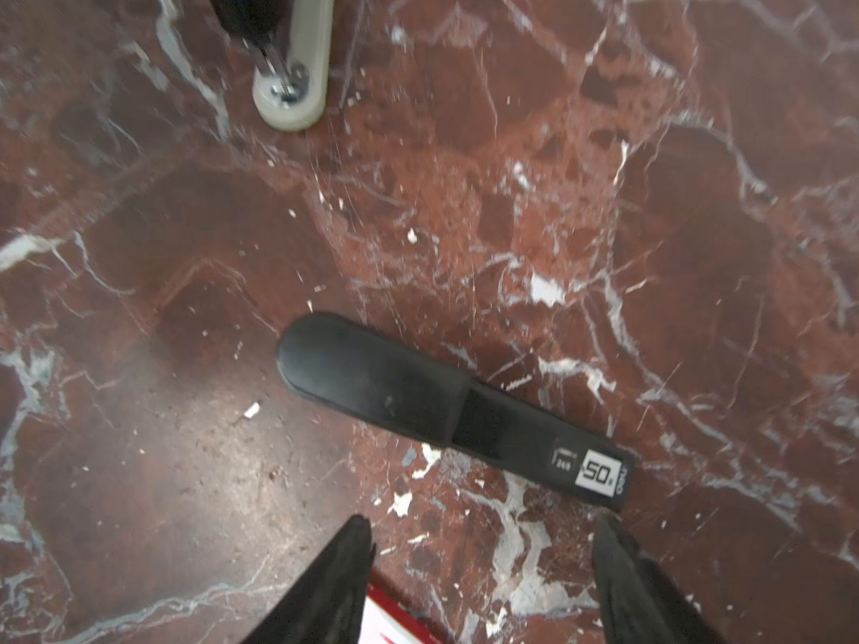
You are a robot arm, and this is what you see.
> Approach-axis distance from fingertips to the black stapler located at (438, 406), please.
3.8 centimeters.
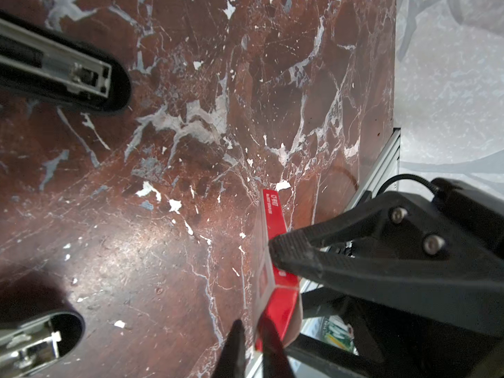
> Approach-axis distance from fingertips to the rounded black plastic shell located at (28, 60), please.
4.1 centimeters.
